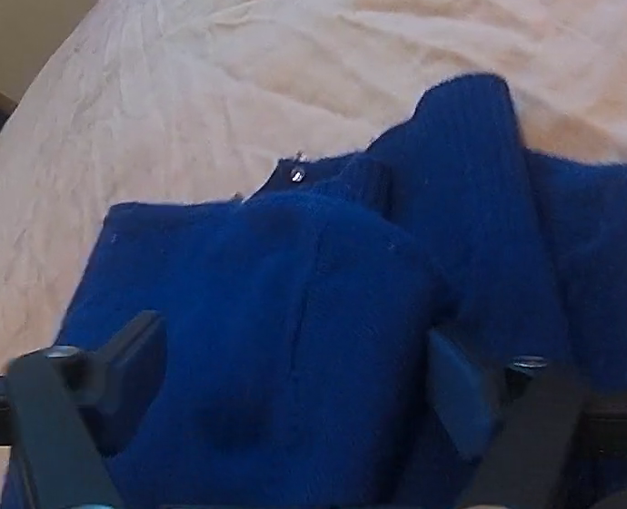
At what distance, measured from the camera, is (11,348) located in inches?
16.12

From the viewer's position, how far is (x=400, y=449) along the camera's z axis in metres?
0.14

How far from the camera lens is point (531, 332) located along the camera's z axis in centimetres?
13.9

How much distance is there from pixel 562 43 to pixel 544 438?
6.00 inches

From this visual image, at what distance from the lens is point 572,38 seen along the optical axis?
0.620 feet

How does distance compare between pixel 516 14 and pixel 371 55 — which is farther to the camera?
pixel 371 55

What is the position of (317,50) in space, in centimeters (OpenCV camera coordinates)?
(0.2, -9.2, 29.8)

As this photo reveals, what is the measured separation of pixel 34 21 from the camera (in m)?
1.44

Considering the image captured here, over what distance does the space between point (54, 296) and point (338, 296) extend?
0.948 feet

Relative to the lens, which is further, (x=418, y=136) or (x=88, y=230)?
(x=88, y=230)

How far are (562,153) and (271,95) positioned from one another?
0.17 meters

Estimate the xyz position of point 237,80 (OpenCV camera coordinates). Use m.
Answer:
(-0.040, -0.091, 0.344)

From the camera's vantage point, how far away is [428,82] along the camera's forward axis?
0.23 metres

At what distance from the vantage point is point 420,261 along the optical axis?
0.15m

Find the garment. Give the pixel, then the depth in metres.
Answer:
[346,287], 0.156 metres

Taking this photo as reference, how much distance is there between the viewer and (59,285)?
39.7 cm

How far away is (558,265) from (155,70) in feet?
1.17

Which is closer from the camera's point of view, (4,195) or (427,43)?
(427,43)
